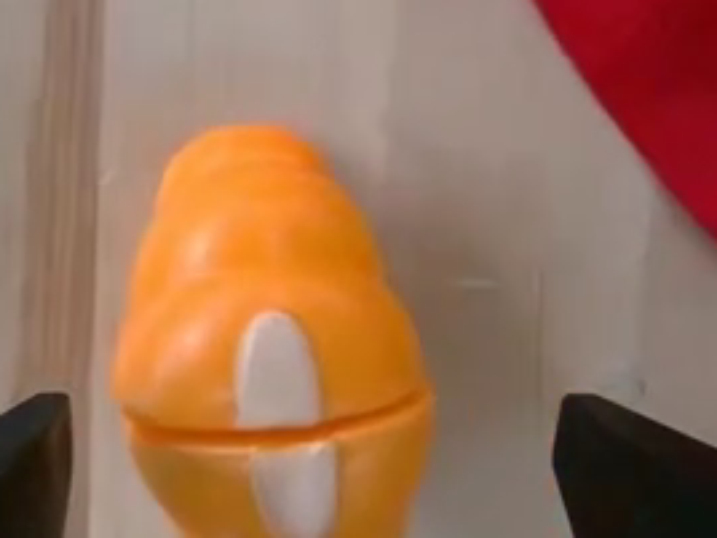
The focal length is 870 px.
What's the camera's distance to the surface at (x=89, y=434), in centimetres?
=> about 13 centimetres
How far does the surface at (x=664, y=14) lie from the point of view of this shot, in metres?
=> about 0.13 metres
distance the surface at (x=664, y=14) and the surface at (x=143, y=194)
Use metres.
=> about 0.08 metres
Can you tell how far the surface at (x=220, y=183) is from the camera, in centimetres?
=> about 11 centimetres
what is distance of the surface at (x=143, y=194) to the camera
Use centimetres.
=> about 13 centimetres
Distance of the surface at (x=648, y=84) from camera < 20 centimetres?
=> yes
